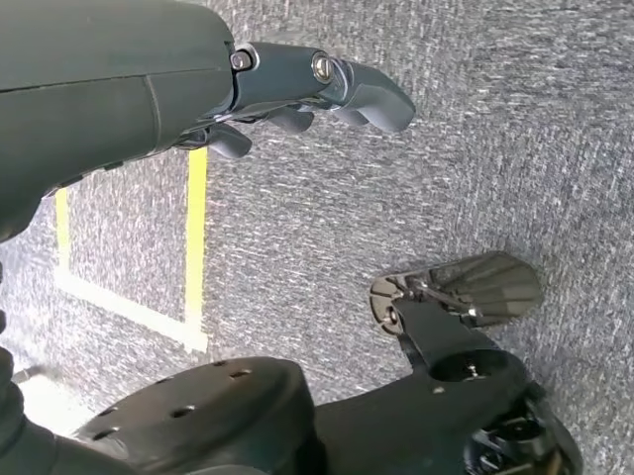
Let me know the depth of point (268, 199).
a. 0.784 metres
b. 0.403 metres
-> a
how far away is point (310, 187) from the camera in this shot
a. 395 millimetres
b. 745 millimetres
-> b
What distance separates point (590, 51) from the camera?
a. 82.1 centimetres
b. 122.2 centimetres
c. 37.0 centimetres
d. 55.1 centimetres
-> d
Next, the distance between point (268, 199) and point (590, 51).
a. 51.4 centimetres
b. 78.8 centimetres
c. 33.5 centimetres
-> a
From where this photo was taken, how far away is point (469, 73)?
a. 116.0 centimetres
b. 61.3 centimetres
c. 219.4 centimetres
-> b
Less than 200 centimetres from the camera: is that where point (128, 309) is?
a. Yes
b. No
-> a
